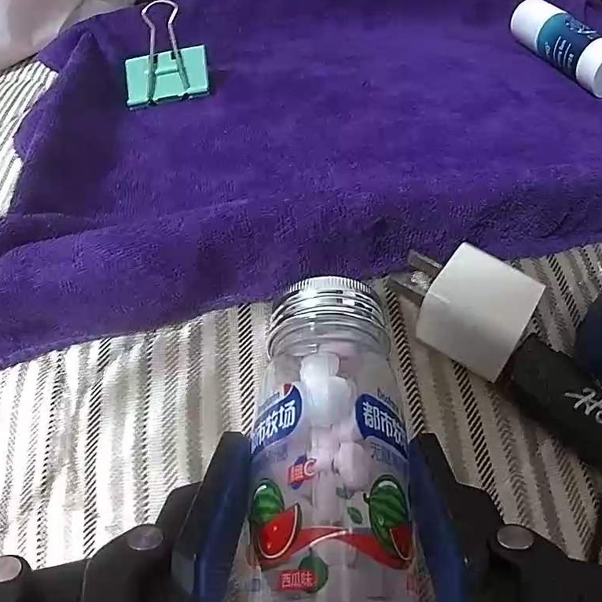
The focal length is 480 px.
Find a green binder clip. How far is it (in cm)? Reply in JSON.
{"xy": [167, 73], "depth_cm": 20.8}
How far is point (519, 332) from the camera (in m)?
0.121
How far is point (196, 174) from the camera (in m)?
0.183
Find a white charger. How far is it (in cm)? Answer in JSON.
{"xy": [482, 309], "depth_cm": 12.5}
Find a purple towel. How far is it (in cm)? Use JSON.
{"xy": [376, 156], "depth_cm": 18.9}
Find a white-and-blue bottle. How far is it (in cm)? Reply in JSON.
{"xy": [568, 45], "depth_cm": 22.2}
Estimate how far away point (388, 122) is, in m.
0.203
